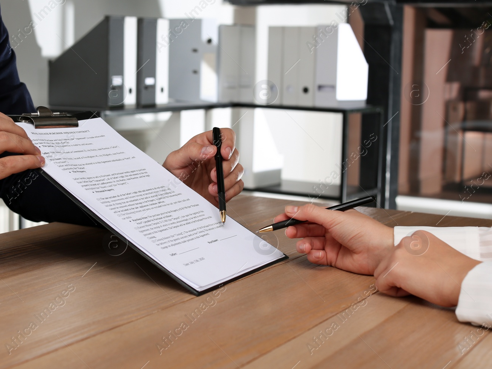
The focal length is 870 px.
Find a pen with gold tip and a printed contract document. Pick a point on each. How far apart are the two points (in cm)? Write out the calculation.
Pen with gold tip: at (337, 207), depth ≈ 97.6 cm
Printed contract document: at (149, 207), depth ≈ 91.9 cm
Gap in the image plane ≈ 20.9 cm
Depth gap = 97.6 - 91.9 = 5.7 cm
Straight-line distance = √(gap in the image plane² + depth gap²) = √(20.9² + 5.7²) = 21.7 cm
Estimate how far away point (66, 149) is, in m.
0.918
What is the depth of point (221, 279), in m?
0.856
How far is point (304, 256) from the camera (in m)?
0.959
